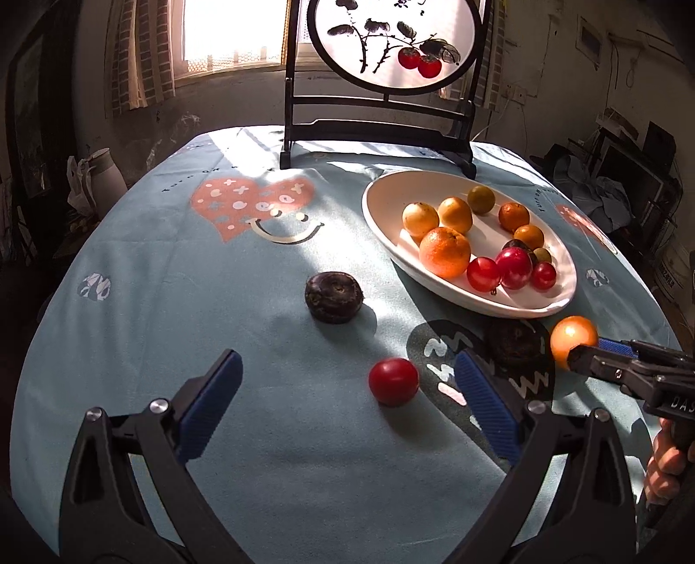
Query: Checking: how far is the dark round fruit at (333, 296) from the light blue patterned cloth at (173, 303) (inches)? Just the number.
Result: 5.2
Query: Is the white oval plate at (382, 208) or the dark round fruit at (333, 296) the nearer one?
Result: dark round fruit
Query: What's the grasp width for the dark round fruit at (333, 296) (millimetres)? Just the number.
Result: 44
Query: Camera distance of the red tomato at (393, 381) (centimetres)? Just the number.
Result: 14.4
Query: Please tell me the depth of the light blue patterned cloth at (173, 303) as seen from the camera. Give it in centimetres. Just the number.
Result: 18.4
